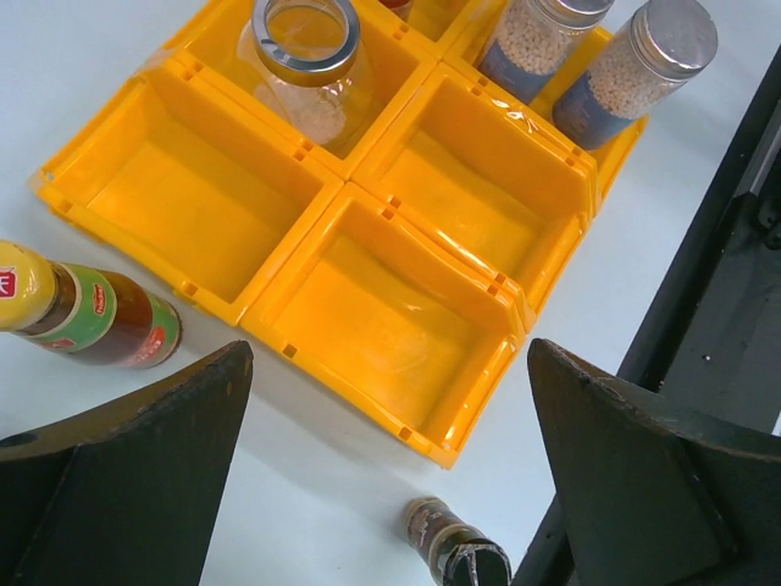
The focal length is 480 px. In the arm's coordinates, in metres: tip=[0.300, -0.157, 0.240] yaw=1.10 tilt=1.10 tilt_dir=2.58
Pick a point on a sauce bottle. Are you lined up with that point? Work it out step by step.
Sauce bottle: pixel (88, 314)
Going straight down, the gripper lands at: (346, 375)
Gap right in the image: about -0.121 m
Gap up in the image: about 0.022 m
Image right, in the arm's axes = (cos(yaw), sin(yaw)) = (cos(1.10), sin(1.10)) = (0.454, 0.891)
Image up, in the arm's axes = (-sin(yaw), cos(yaw)) = (-0.891, 0.454)
Move = gap right * image right + gap up * image up = -0.121 * (0.454, 0.891) + 0.022 * (-0.891, 0.454) = (-0.075, -0.098) m
New position = tip + move = (0.300, -0.157) + (-0.075, -0.098) = (0.225, -0.255) m
Distance to move = sqrt((-0.075)^2 + (-0.098)^2) = 0.123 m
Lined up (within 0.02 m)? 0.123 >= 0.02, so no
